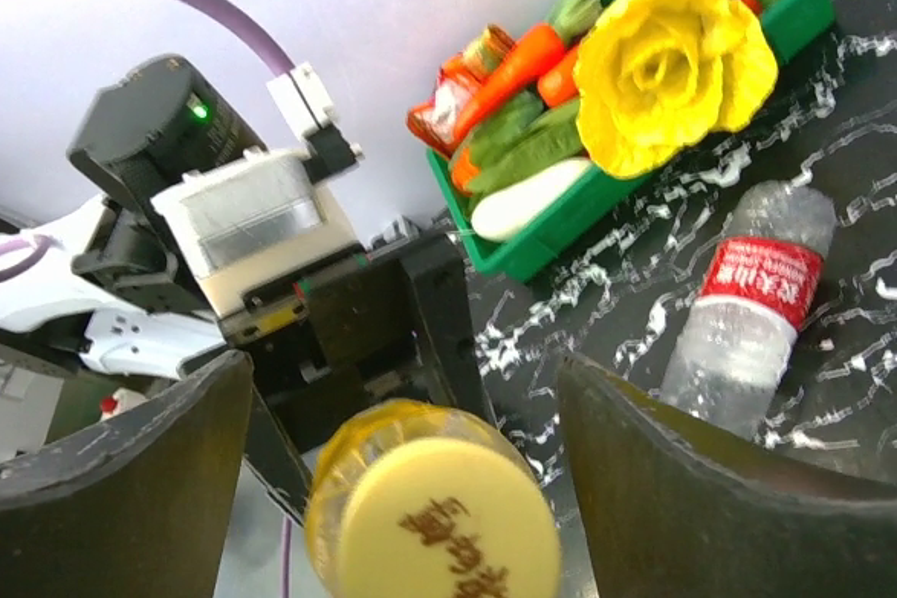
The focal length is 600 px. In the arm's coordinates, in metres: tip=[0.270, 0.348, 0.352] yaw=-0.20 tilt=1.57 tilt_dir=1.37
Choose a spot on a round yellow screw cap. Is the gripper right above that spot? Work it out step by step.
Round yellow screw cap: at (439, 536)
Where the gripper would land: (826, 596)
Offset right in the image ≈ 0.038 m (measured in the arm's xy plane; from this camera angle, the point appears left of the landing spot)
Offset up in the image ≈ -0.057 m (measured in the arm's xy plane; from this camera angle, the point appears above the landing spot)
Image right, in the arm's axes = (cos(yaw), sin(yaw)) = (cos(-0.20), sin(-0.20)) = (0.980, -0.199)
Image up, in the arm's axes = (-sin(yaw), cos(yaw)) = (0.199, 0.980)
Move = offset right × image right + offset up × image up = 0.038 × (0.980, -0.199) + (-0.057) × (0.199, 0.980) = (0.026, -0.063) m
Goal = tip + move = (0.270, 0.348) + (0.026, -0.063) = (0.296, 0.285) m
Distance to move = √(0.026² + (-0.063)²) = 0.068 m
Lined up (within 0.02 m)? 0.068 ≥ 0.02, so no
